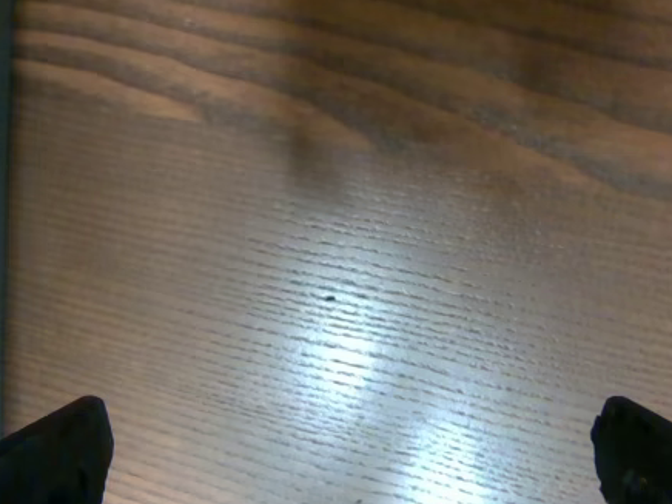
Question: What's the 3D distance the spot at (70, 302) to the spot at (302, 97)? Roughly is fine. Tell me briefly.
Answer: That's roughly 124mm.

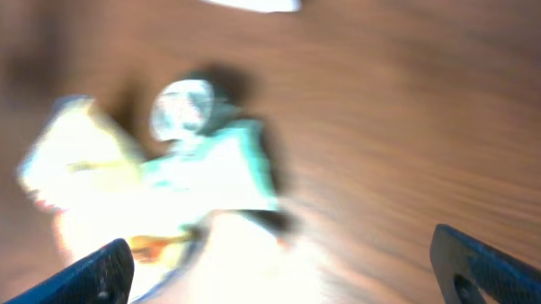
Question: What's the 3D distance the spot at (521, 147) to the spot at (492, 100)? Roughly is fine. Tell me briefly.
Answer: That's roughly 39mm.

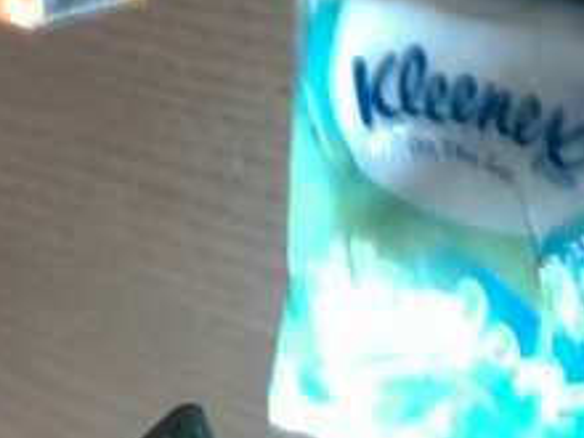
Question: What's the 3D distance the spot at (357, 311) to the spot at (577, 147)? Roughly is fine. Tell me briefly.
Answer: That's roughly 34mm.

